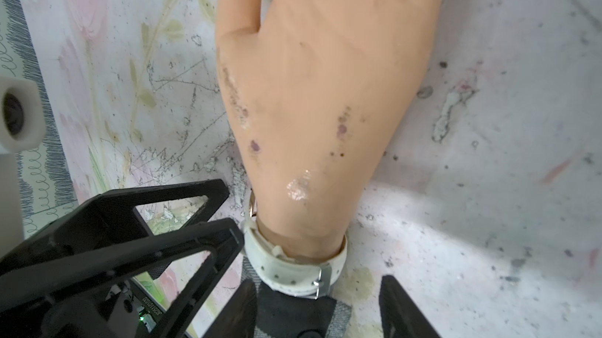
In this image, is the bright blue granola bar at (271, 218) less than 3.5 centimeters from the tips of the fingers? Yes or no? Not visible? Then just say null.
null
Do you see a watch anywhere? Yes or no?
Yes.
